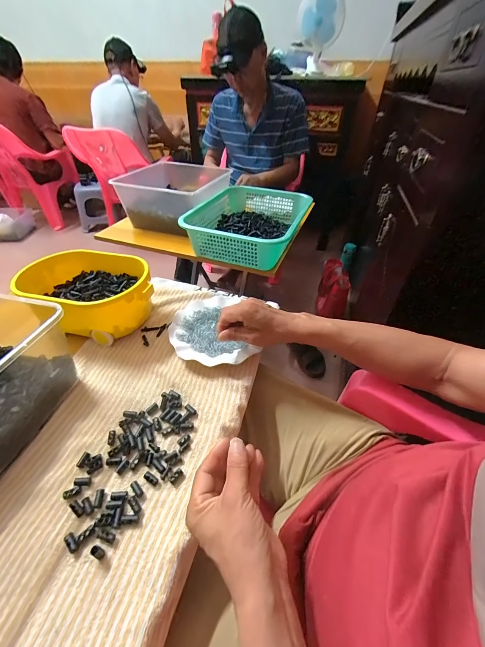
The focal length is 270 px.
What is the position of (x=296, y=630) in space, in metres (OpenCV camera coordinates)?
(0.042, 0.240, 0.215)

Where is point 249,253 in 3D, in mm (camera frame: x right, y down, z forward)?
(19, -175, 688)

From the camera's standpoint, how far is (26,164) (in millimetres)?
1787

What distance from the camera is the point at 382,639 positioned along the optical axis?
19.7 centimetres

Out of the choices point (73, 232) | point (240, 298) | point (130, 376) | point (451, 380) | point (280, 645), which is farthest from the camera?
point (73, 232)

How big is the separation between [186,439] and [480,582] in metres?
0.307

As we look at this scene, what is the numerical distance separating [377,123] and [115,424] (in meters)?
1.688

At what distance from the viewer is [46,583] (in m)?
0.272

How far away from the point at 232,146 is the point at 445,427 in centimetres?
137.3

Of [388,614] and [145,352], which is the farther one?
[145,352]

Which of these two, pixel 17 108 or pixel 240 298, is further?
pixel 17 108

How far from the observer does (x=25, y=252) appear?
2001 millimetres

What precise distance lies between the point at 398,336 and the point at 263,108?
1.155 m

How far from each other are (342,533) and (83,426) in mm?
353

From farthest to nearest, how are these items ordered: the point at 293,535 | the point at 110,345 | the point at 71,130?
1. the point at 71,130
2. the point at 110,345
3. the point at 293,535

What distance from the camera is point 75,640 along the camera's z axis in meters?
0.246

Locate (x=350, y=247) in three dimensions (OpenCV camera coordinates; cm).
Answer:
(58.0, -40.5, 147.1)

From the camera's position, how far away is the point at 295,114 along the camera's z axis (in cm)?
117.0

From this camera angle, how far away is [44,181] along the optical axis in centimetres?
185.3

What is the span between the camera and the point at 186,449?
0.368 meters

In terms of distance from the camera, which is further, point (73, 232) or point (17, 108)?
point (73, 232)

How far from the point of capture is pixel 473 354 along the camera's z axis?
0.364 meters

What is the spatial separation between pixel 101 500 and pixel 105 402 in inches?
5.46
